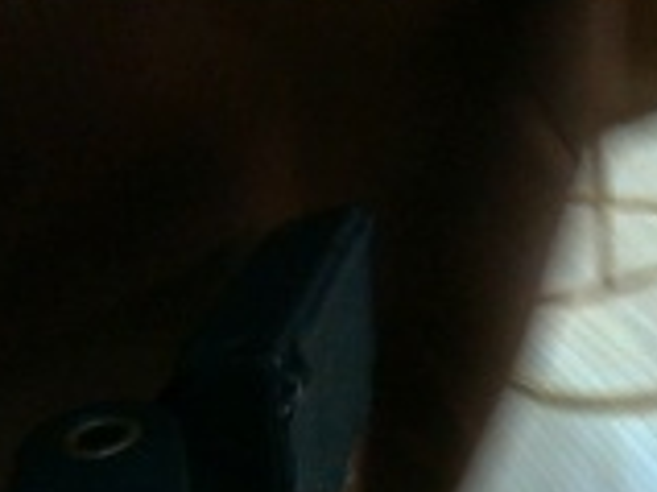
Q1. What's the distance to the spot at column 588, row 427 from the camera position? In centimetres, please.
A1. 36.5 cm.

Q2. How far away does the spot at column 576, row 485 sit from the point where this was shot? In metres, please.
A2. 0.343 m.

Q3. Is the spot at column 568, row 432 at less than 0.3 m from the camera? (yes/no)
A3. No.

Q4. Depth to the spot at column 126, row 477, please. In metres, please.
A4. 0.066 m.

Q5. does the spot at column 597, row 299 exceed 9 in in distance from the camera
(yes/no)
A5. Yes.

